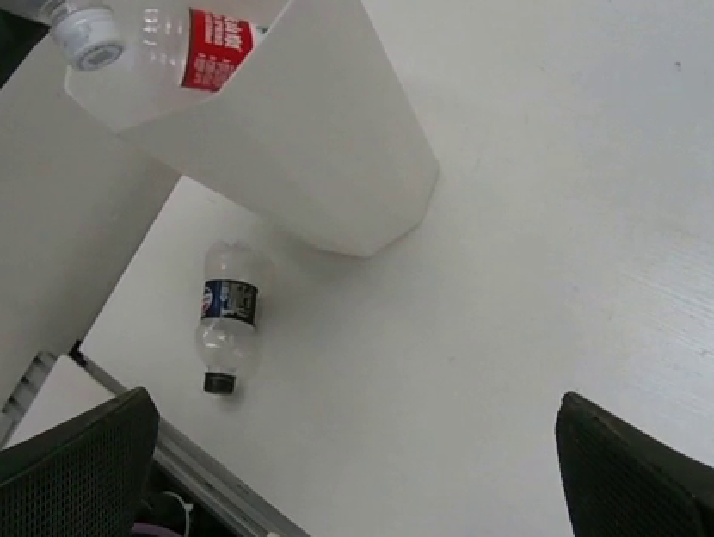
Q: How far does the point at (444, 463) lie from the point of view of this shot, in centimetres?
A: Roughly 56.3 centimetres from the viewpoint.
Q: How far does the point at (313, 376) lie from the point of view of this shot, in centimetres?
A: Roughly 66.2 centimetres from the viewpoint.
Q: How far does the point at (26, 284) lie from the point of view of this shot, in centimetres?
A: Roughly 81.9 centimetres from the viewpoint.
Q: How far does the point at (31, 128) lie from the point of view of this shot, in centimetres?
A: Roughly 75.9 centimetres from the viewpoint.
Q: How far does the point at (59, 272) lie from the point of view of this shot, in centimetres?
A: Roughly 84.7 centimetres from the viewpoint.
